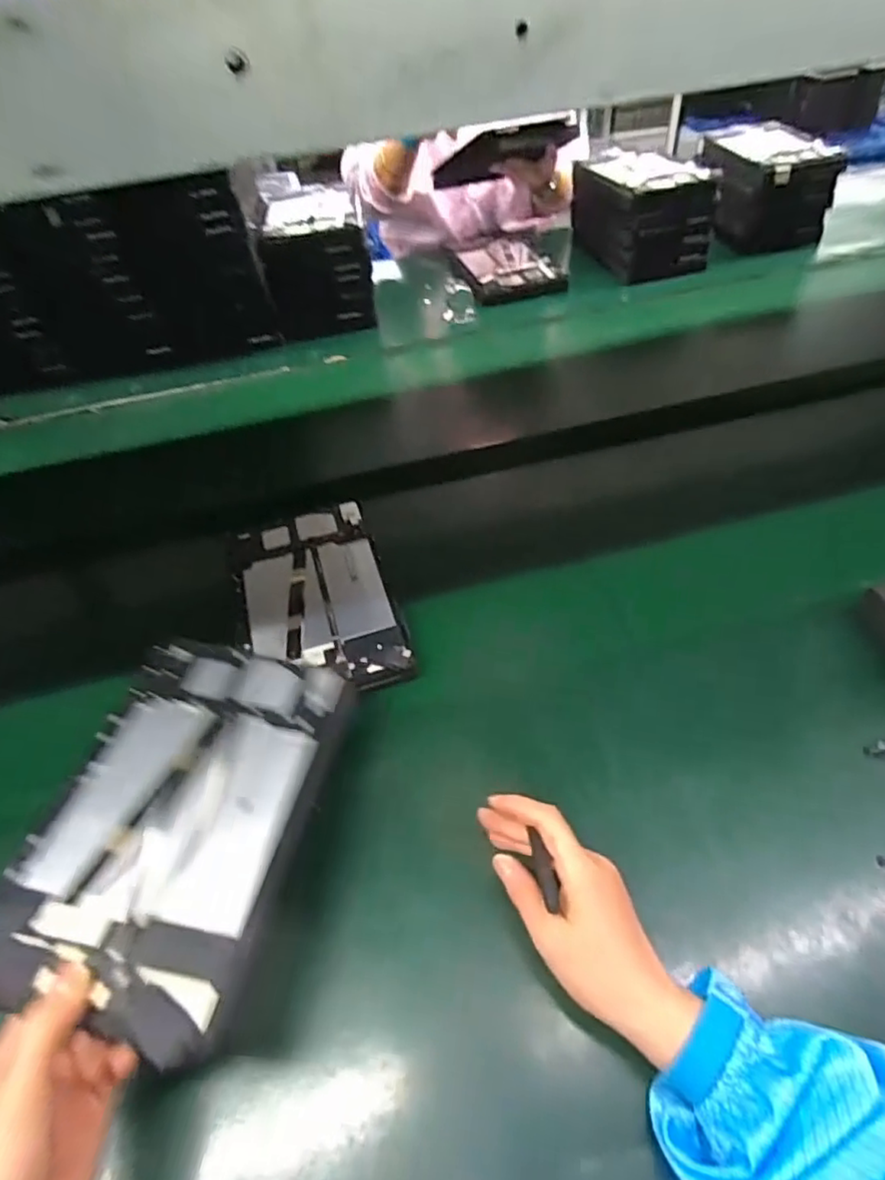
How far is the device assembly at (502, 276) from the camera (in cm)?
110.5
